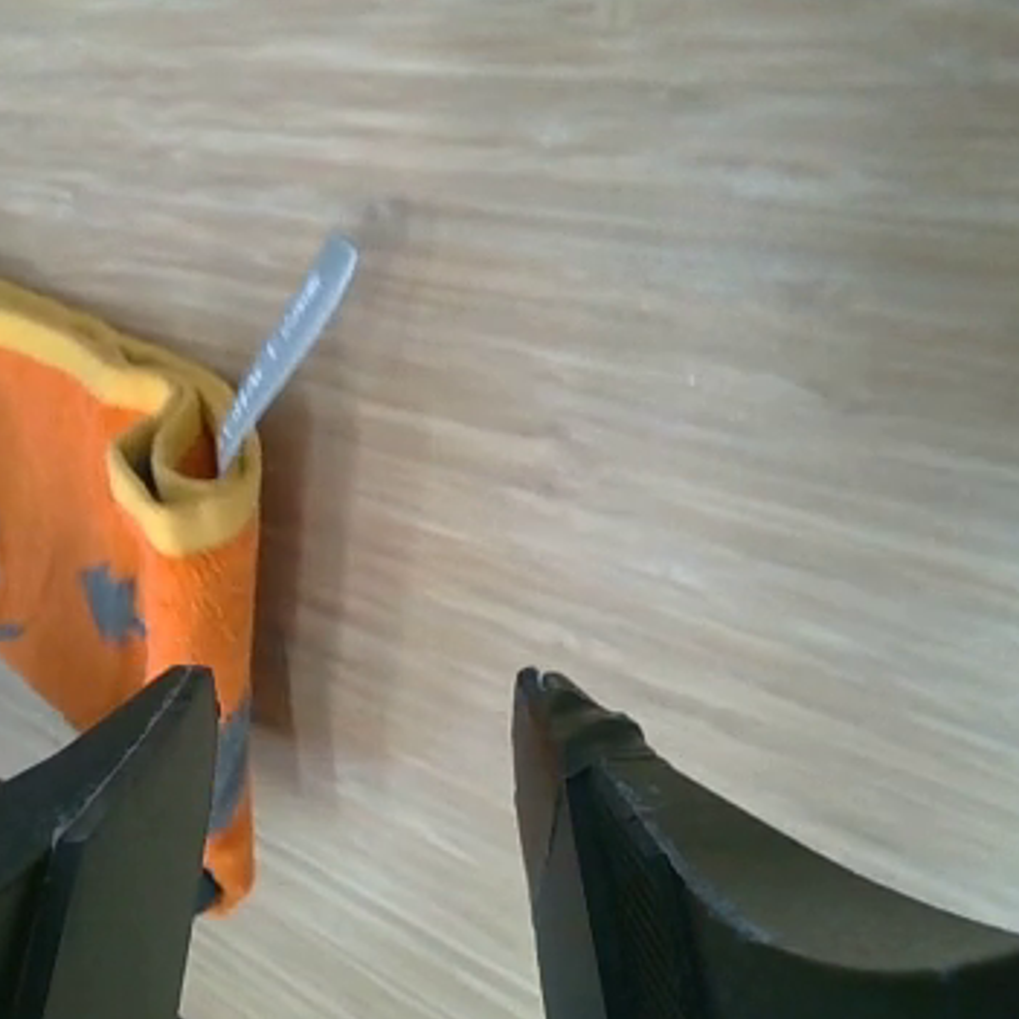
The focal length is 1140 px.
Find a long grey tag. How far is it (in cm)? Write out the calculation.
Position in the image: (309, 314)
Opposite edges: (218, 464), (350, 245)
Span in pixels = √((350 - 218)² + (464 - 245)²) = 256 px
True span ≈ 5.9 cm
Distance = focal length × true span / span in pixels = 1140 × 5.9 / 256 = 26.3 cm
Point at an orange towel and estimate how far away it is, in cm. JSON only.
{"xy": [18, 454], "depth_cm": 32.4}
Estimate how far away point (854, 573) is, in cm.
19.0
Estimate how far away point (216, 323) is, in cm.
27.2
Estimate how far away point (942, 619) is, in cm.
18.3
